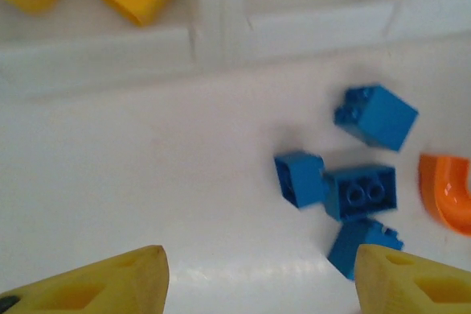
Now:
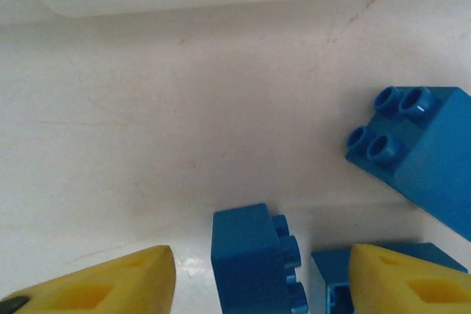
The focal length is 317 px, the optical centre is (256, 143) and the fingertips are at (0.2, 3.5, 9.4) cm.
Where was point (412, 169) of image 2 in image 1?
[365, 120]
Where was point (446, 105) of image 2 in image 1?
[375, 92]
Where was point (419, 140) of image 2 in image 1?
[366, 107]
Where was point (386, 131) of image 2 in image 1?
[352, 107]
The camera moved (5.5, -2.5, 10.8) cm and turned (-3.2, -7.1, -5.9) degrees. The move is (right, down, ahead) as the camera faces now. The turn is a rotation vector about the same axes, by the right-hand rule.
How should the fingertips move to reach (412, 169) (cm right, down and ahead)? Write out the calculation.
In image 1: (365, 120)
Lens distortion: small
Without the rotation = (365, 120) rotated by (3.2, 7.1, 5.9) degrees = (415, 115)
Disparity in y = 115 − 169 = -54 px
Pixels from centre = 115 − 143 = -28 px
Depth = (focal length × move down − pixels from centre × move ahead) / disparity = (317 × (-2.5) − (-28) × 10.8) / (-54) = (-792.5 − (-302.4)) / (-54) = -490.1 / (-54) = 9.1 cm
Right of the camera = (x − centre x) × depth / focal length = (412 − 256) × 9.1 / 317 = 4.5 cm
Down from the camera = (y − centre y) × depth / focal length = (169 − 143) × 9.1 / 317 = 0.7 cm
Offset = (right, down, depth) − fingertips = (4.5, 0.7, 9.1) − (0.2, 3.5, 9.4) = (4.3, -2.8, -0.3) cm
Between the fingers? no
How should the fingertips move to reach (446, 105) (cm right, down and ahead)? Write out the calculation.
In image 1: (375, 92)
Lens distortion: small, but the parallax is too slight for a reliable depth
Depth by eye ≈ 8.3 cm
Right of the camera = (x − centre x) × depth / focal length = (446 − 256) × 8.3 / 317 = 5.0 cm
Down from the camera = (y − centre y) × depth / focal length = (105 − 143) × 8.3 / 317 = -1.0 cm
Offset = (right, down, depth) − fingertips = (5.0, -1.0, 8.3) − (0.2, 3.5, 9.4) = (4.8, -4.5, -1.1) cm
Between the fingers? no
